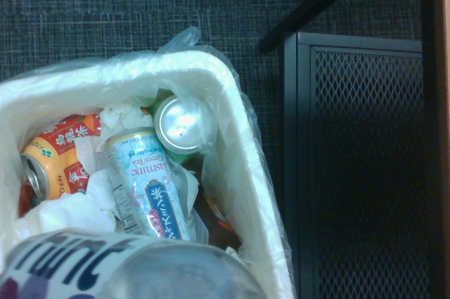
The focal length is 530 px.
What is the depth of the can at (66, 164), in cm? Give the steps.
Actual span ≈ 7.2 cm
Edges: (56, 125), (73, 192)
Span in the image = √((73 - 56)² + (192 - 125)²) = 69 px
Depth = focal length · actual span / span in the image = 530 · 7.2 / 69 = 55.3 cm
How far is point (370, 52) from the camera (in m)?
0.813
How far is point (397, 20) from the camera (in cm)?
93.9
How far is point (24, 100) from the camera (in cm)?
47.0
